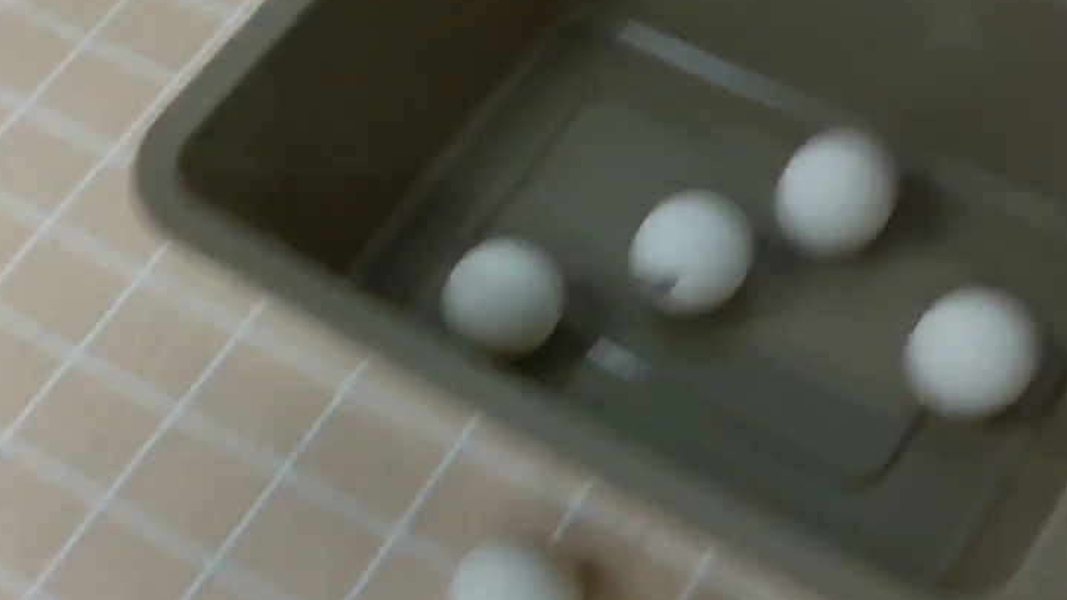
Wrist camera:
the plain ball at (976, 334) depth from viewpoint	42.2 cm
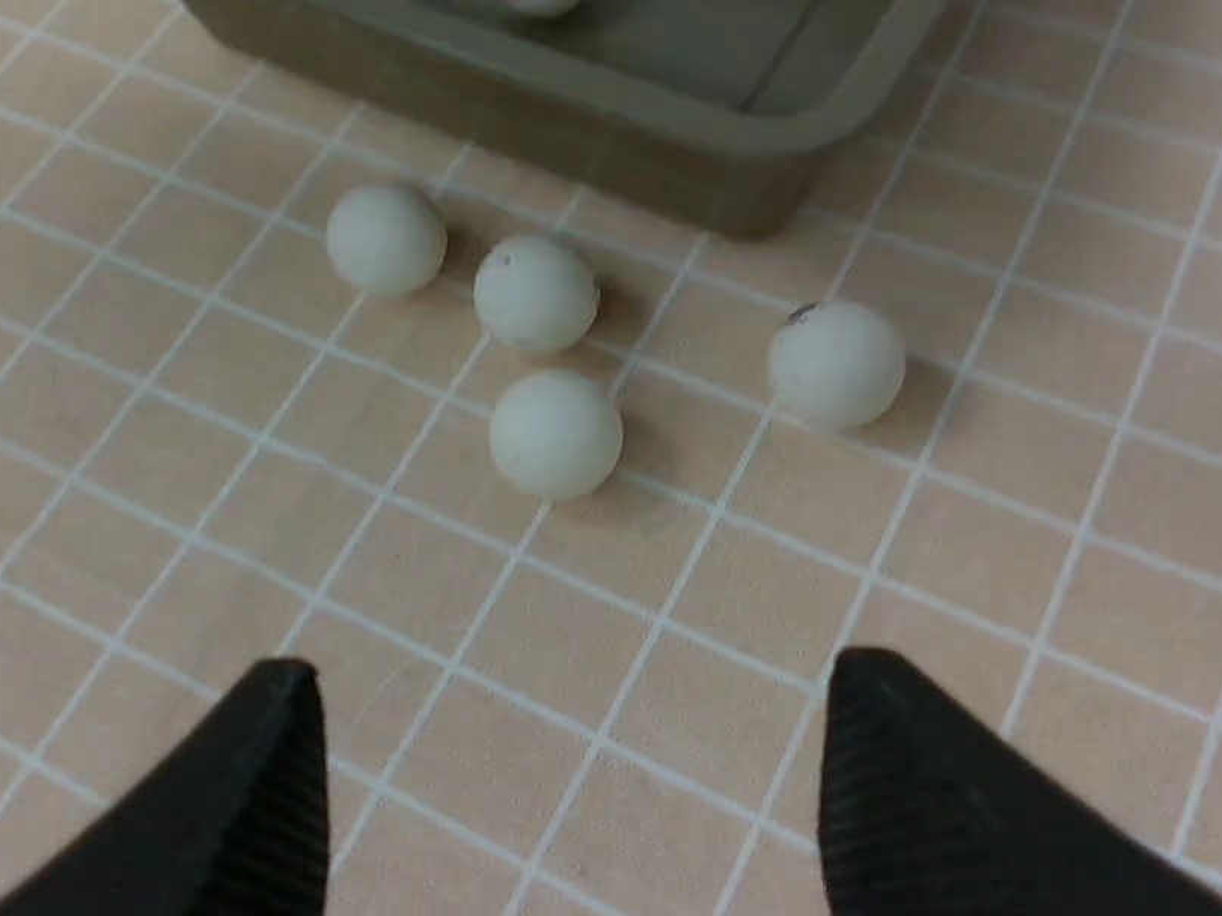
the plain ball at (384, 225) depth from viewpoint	43.7 cm
